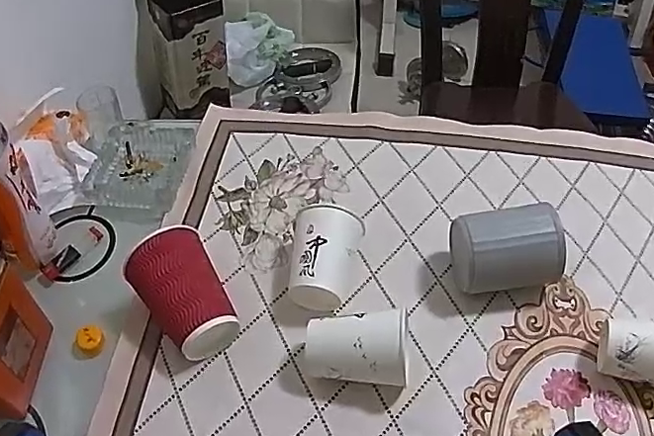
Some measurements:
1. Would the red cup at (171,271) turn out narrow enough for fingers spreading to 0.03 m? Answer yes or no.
no
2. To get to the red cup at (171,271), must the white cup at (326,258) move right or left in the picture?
left
